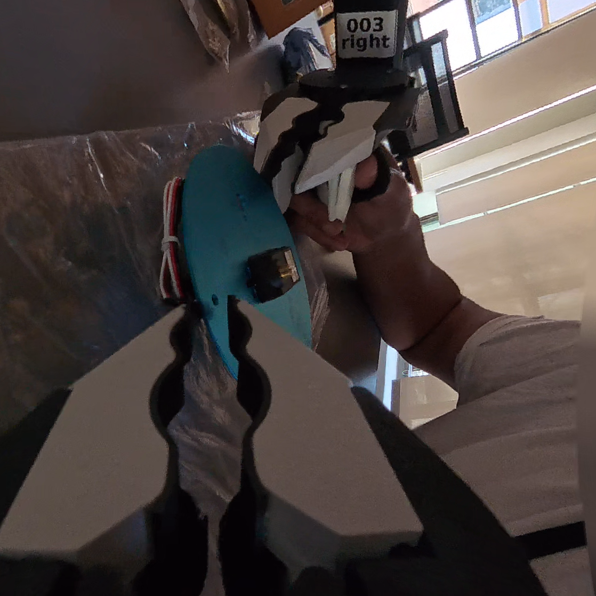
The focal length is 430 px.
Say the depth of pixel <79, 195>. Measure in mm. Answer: About 148 mm
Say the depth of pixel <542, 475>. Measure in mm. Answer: About 324 mm
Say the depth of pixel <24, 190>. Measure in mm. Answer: About 126 mm
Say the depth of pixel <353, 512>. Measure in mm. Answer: About 68 mm
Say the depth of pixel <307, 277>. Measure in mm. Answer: About 366 mm
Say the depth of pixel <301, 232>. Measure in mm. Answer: About 366 mm
